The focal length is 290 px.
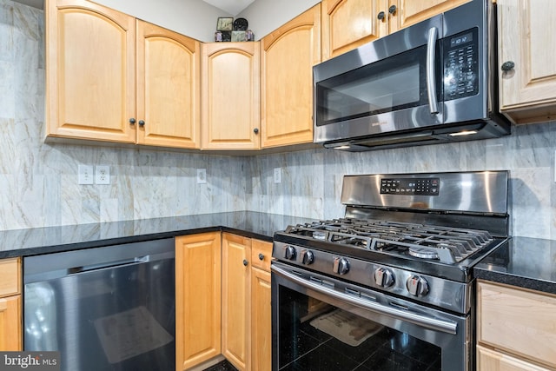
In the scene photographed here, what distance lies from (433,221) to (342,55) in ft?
2.95

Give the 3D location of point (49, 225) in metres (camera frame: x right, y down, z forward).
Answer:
(-1.34, 0.23, 1.69)

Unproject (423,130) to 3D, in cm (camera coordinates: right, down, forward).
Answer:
(59, -22, 117)

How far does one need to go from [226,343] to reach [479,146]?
1740 mm

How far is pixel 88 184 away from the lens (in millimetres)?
1817

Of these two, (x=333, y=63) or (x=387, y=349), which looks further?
(x=333, y=63)

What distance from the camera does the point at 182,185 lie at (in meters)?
2.21

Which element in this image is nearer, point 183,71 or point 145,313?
point 145,313

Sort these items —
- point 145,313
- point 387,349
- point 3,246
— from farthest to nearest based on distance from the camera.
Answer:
point 145,313 > point 3,246 > point 387,349

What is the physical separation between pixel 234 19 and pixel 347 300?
2.20 metres

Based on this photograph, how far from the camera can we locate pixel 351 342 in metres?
1.04

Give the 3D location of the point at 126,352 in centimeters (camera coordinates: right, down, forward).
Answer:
(-76, 84, 146)

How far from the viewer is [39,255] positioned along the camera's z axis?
4.01ft

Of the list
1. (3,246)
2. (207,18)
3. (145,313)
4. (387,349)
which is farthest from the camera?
(207,18)

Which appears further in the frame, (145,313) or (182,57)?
(182,57)

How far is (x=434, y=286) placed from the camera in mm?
822

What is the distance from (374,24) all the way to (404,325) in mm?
1226

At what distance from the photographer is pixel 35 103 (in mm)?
1656

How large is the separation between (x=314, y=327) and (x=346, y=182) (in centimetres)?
86

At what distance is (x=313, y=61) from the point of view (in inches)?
62.1

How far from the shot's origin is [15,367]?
120 centimetres

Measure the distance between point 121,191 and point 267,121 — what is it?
1.08m

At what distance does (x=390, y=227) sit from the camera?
4.37 ft
